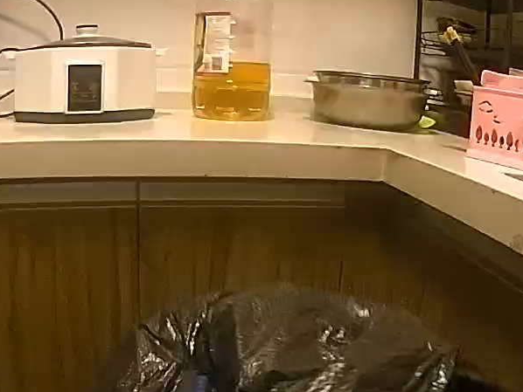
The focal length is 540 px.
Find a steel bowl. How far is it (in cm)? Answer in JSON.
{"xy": [369, 98], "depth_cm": 103.8}
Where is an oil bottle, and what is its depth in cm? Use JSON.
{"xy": [233, 37], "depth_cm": 96.4}
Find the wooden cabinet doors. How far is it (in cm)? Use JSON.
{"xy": [38, 281], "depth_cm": 71.0}
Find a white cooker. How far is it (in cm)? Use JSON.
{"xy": [85, 82], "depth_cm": 84.6}
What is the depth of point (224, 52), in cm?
96.6
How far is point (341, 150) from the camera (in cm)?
71.5
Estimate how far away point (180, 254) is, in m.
0.740
